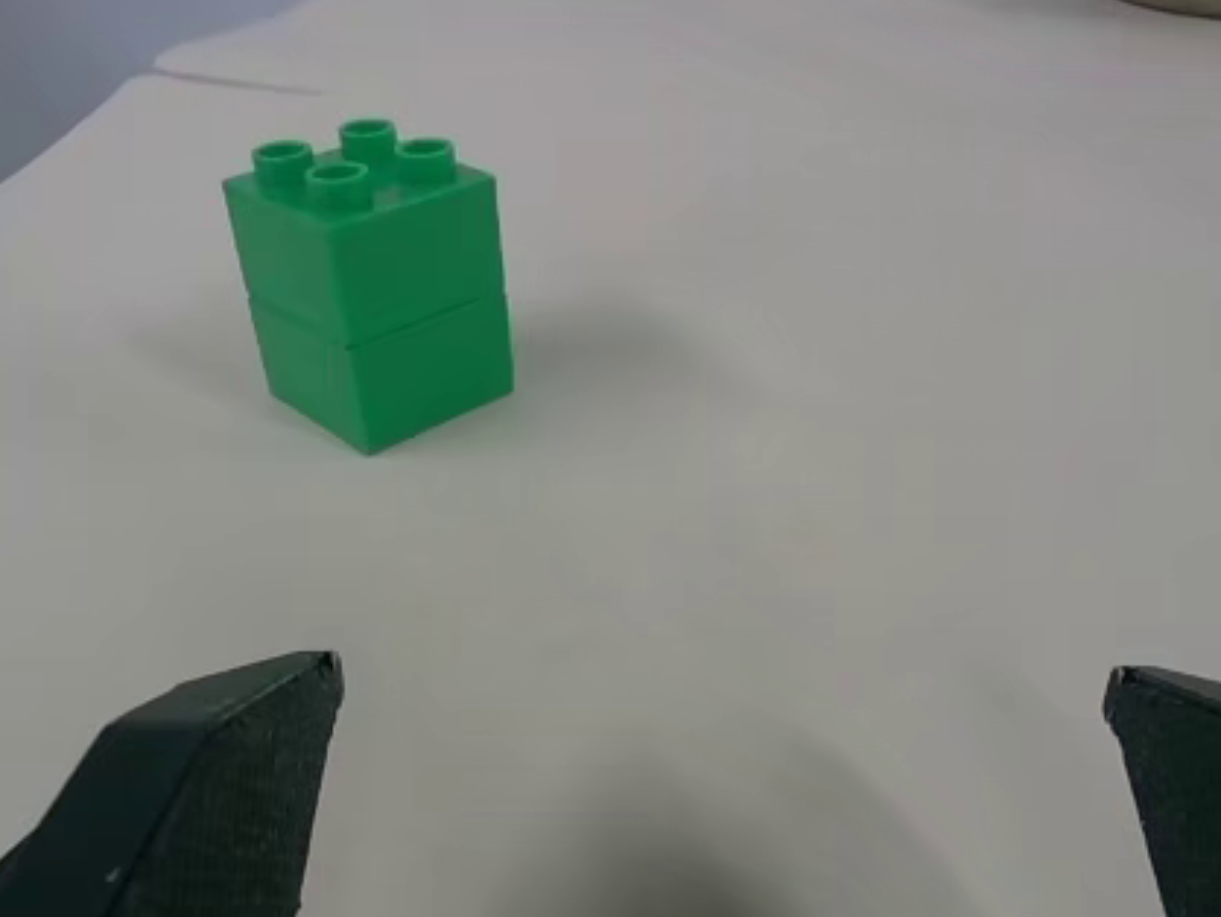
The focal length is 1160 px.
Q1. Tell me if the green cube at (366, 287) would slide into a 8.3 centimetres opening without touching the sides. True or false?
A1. true

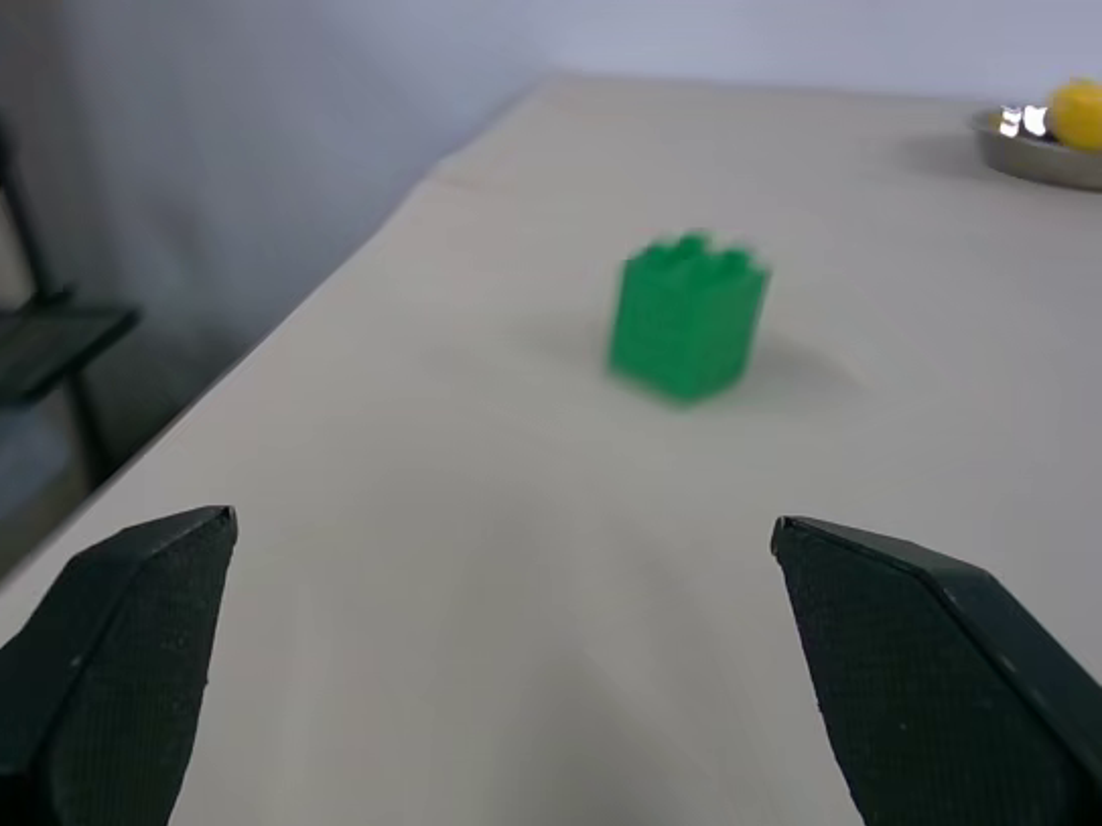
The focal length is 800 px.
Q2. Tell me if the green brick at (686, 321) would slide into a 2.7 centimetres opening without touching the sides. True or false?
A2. false

